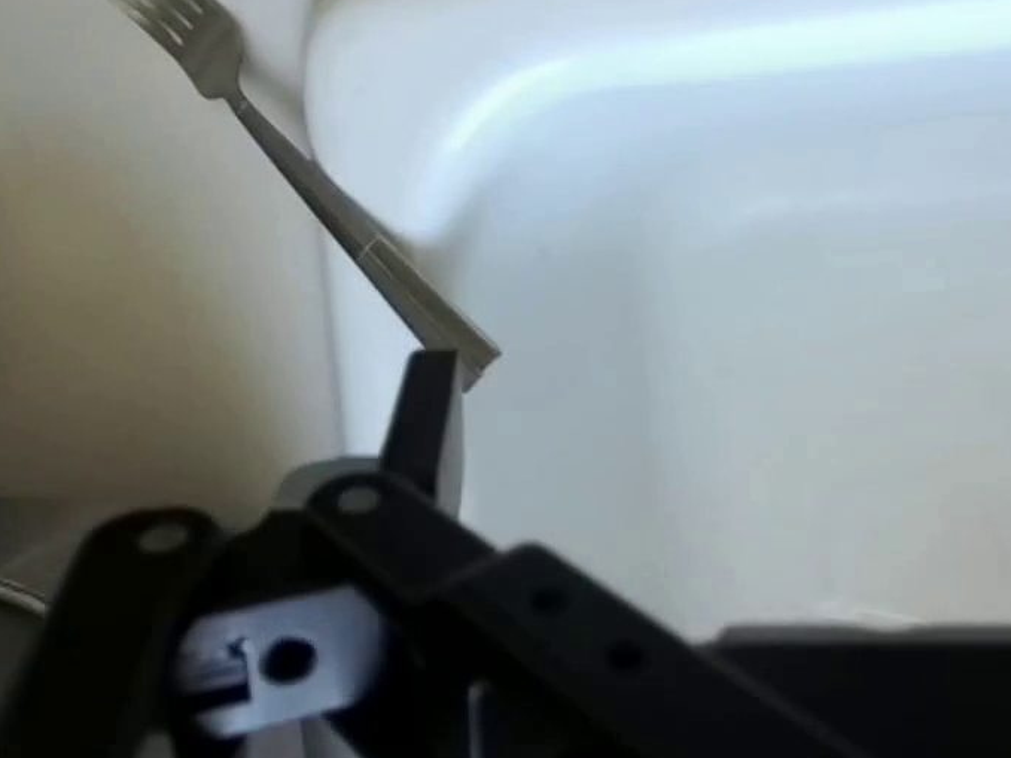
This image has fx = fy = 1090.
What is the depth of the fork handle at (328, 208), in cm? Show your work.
Physical span ~ 12.6 cm
Edge pixels: (229, 104), (482, 371)
Span in pixels = sqrt((482 - 229)**2 + (371 - 104)**2) = 368 px
Distance = focal length * physical span / span in pixels = 1090 * 12.6 / 368 = 37.3 cm
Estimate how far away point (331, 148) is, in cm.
35.3
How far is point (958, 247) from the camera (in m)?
0.338
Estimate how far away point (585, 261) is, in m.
0.388
